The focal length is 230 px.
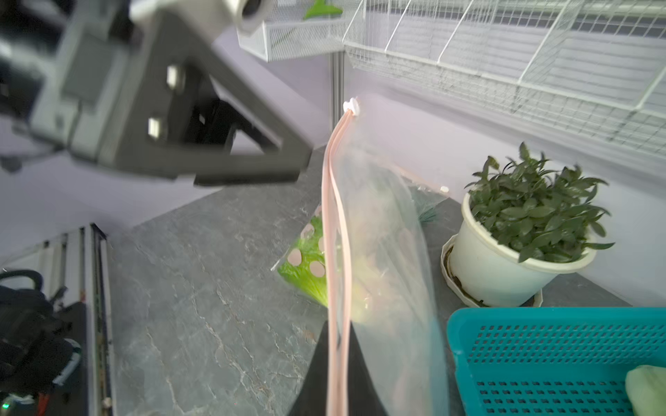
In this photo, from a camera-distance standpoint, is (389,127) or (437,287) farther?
(389,127)

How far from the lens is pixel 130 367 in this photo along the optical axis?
0.341m

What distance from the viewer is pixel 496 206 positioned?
34.2cm

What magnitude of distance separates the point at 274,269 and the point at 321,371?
1.351 ft

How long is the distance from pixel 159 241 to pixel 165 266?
75 mm

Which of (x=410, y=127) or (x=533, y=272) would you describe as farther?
(x=410, y=127)

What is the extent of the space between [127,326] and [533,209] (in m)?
0.629

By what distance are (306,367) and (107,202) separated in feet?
1.852

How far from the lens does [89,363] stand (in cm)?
34.4

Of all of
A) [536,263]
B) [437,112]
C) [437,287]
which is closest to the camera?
[536,263]

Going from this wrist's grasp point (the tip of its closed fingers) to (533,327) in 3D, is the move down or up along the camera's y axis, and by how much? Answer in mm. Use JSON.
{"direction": "down", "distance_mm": 96}

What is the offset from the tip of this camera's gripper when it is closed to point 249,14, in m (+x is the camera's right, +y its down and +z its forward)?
(-0.051, -0.155, 0.043)

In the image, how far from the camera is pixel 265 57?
472mm

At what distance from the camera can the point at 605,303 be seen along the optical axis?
399 mm

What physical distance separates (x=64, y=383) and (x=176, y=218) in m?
0.309

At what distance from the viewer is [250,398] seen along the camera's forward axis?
31.3 cm

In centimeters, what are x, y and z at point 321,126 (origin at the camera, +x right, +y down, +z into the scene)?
(-4.4, -24.2, 79.9)

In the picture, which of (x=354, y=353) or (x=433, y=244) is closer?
(x=354, y=353)

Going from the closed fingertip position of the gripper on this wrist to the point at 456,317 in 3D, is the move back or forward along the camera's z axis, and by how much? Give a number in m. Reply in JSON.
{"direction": "forward", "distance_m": 0.187}

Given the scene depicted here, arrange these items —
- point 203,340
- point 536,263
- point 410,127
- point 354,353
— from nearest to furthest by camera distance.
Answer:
point 354,353 < point 536,263 < point 203,340 < point 410,127

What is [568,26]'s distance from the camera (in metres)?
0.342

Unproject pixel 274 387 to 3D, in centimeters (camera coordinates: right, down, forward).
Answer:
(-8.3, 23.8, 32.1)

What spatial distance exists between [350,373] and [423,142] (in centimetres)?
62.3

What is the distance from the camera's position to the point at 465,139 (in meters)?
0.526

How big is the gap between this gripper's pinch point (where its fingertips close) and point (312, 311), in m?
0.327

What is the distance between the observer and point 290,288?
1.402ft

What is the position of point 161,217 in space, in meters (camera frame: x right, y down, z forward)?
(-0.422, 0.033, 0.567)
